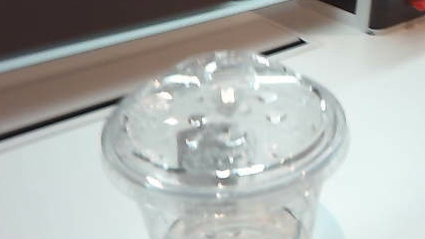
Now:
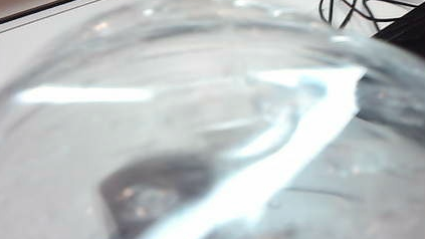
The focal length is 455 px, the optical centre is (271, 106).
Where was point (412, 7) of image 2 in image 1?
out of view
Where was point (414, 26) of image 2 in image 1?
out of view
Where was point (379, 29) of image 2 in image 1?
out of view
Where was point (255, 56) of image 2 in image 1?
out of view
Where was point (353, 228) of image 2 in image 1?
out of view
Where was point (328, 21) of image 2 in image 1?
out of view
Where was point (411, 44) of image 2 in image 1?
out of view
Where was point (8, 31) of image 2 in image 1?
hidden
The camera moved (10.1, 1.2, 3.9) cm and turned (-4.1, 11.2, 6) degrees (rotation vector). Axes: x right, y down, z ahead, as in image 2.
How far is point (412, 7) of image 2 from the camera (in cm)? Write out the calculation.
Same point in image 1: out of view, so can't triangulate
Estimated depth ~ 45.8 cm
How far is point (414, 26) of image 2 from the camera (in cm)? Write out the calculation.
Same point in image 1: out of view, so can't triangulate
Estimated depth ~ 41.2 cm
